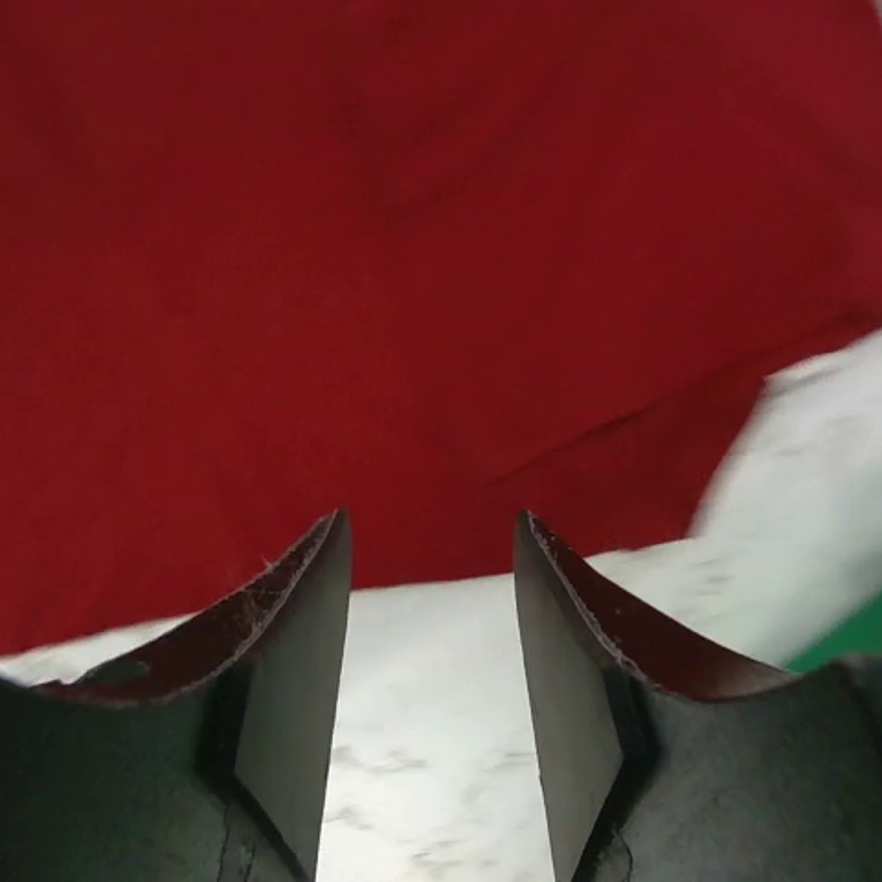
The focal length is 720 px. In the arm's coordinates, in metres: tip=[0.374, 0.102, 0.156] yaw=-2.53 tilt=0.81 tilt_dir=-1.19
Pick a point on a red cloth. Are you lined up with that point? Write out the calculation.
Red cloth: pixel (219, 271)
Where the gripper would land, going straight down: (350, 469)
Offset right in the picture ≈ -0.047 m
Offset up in the picture ≈ 0.074 m
Picture right, in the arm's axes = (cos(yaw), sin(yaw)) = (cos(-2.53), sin(-2.53)) = (-0.819, -0.574)
Picture up, in the arm's axes = (-sin(yaw), cos(yaw)) = (0.574, -0.819)
Move = offset right × picture right + offset up × picture up = -0.047 × (-0.819, -0.574) + 0.074 × (0.574, -0.819) = (0.081, -0.034) m
Target = tip + move = (0.374, 0.102) + (0.081, -0.034) = (0.455, 0.068) m
Length of the move = √(0.081² + (-0.034)²) = 0.088 m
Lined up (within 0.02 m)? 0.088 ≥ 0.02, so no
